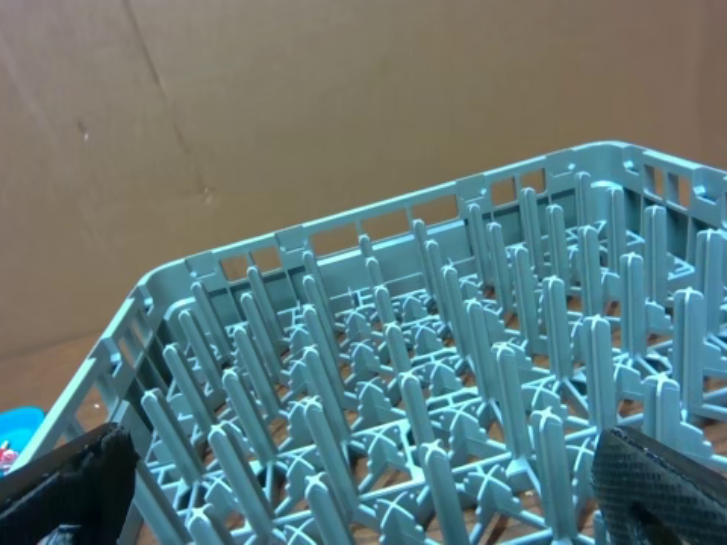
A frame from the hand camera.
Is the point at [479, 371] or the point at [173, 244] the nearer one?
The point at [479, 371]
Work out how far the brown cardboard wall at pixel [262, 137] is from the point at [34, 420]. If it isn't there, say 'absent'.
Around 37.3 centimetres
